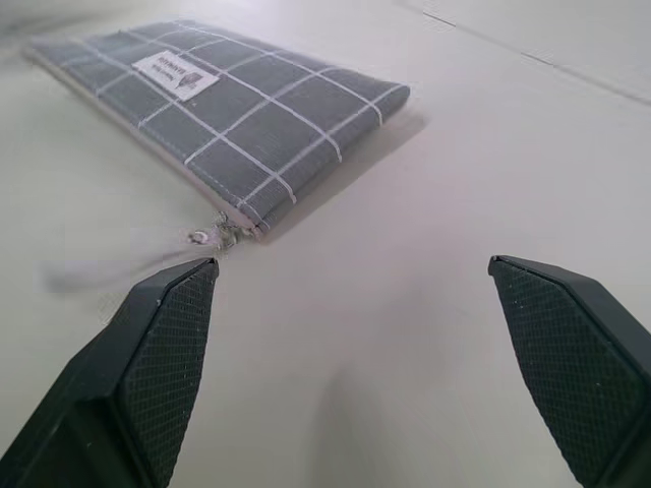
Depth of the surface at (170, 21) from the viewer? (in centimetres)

Approx. 31.8 centimetres.

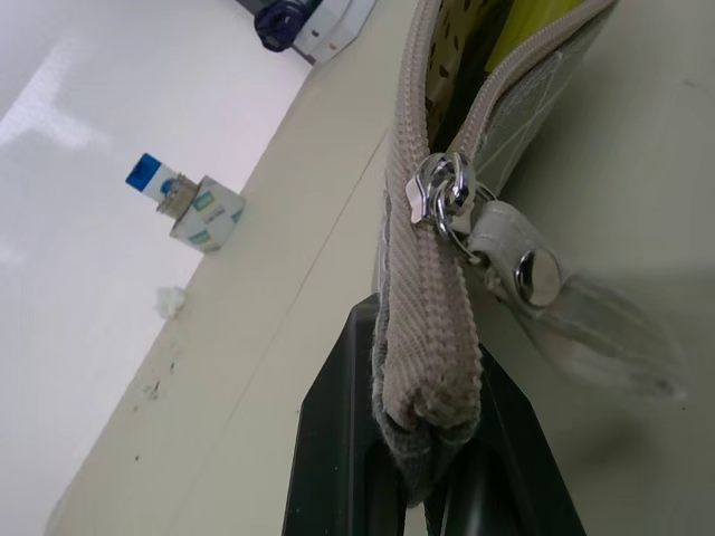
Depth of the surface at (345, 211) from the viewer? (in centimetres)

Approx. 30.0 centimetres.

